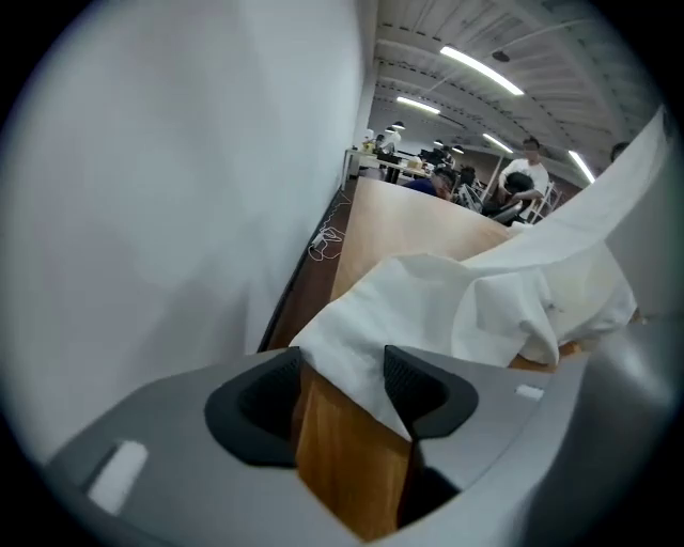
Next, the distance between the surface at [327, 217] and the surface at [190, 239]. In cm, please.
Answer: 180.4
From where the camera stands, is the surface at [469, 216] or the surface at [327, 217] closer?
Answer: surface at [469, 216]
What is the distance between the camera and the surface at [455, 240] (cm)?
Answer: 31.1
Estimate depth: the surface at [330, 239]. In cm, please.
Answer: 166.6
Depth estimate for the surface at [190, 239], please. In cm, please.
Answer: 26.5
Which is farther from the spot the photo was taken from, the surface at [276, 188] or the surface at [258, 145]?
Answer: surface at [276, 188]
